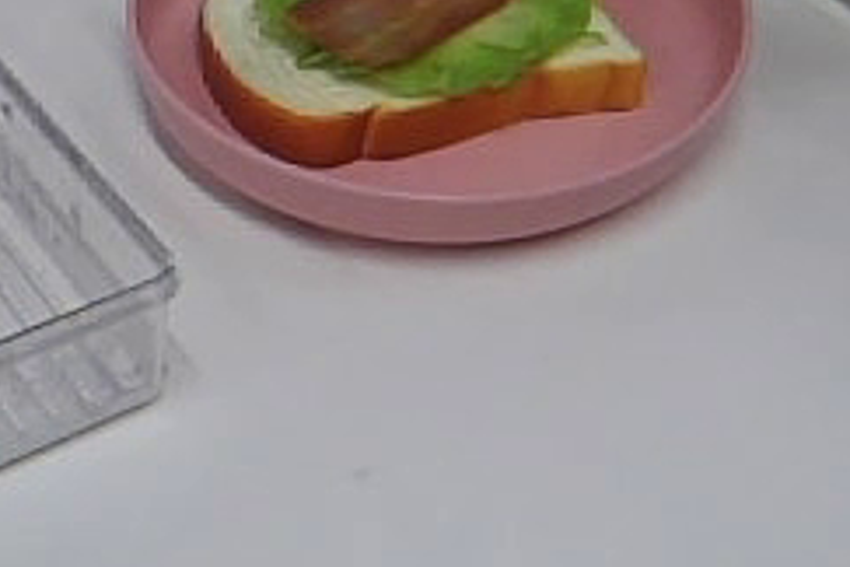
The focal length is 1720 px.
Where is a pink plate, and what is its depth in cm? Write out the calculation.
Pixel: (536, 176)
Edge pixels: (134, 42), (746, 42)
Apparent span = 746 − 134 = 612 px
Real span ≈ 20.5 cm
Distance = focal length × real span / apparent span = 1720 × 20.5 / 612 = 57.6 cm
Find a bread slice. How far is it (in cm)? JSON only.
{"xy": [320, 120], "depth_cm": 55.7}
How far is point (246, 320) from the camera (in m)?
0.528
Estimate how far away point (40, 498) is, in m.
0.482
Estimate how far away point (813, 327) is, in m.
0.520
